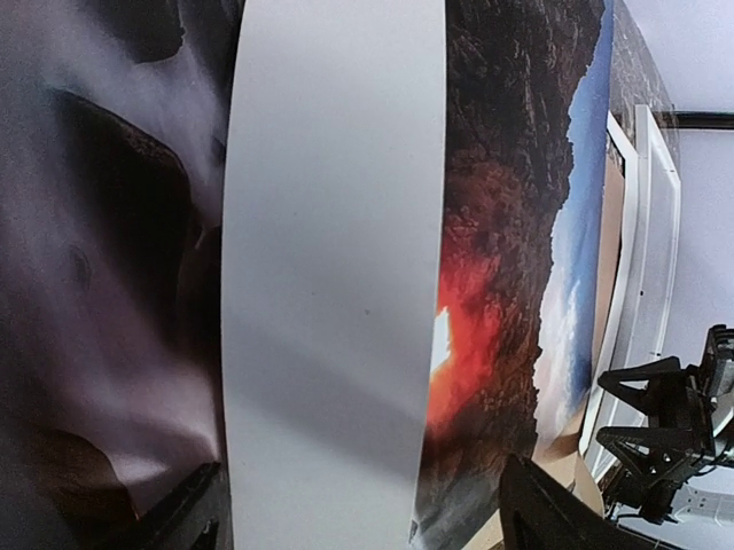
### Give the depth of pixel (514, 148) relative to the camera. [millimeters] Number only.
164

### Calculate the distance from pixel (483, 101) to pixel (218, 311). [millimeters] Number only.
130

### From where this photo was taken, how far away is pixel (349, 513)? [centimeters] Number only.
12.4

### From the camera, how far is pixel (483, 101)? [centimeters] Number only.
14.7

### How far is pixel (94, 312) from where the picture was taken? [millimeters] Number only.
75

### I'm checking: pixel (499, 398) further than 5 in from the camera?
yes

